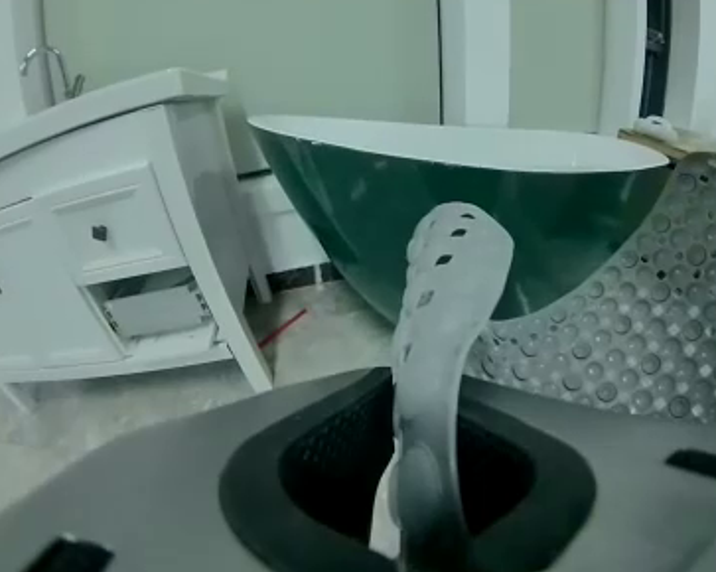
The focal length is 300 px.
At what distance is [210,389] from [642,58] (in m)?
2.283

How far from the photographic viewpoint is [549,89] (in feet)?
3.518

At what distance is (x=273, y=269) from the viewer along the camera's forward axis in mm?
1078

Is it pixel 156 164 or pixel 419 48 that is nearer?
pixel 156 164

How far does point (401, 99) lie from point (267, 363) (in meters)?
1.050

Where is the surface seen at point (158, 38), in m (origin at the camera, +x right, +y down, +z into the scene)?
(-0.731, -0.806, 0.727)

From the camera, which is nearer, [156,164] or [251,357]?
[156,164]

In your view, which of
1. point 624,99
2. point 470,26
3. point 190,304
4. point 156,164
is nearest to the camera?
point 156,164

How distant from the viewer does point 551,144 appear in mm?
963

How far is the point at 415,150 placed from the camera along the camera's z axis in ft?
3.011

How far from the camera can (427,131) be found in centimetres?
91.3

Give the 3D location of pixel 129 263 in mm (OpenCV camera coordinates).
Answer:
(-488, -29, 571)

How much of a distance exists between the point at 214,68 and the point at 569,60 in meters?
1.624

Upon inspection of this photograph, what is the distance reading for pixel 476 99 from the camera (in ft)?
3.023

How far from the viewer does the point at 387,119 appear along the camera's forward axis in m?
1.068

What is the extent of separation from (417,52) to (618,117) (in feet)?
4.002

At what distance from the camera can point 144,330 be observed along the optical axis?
67.7 cm
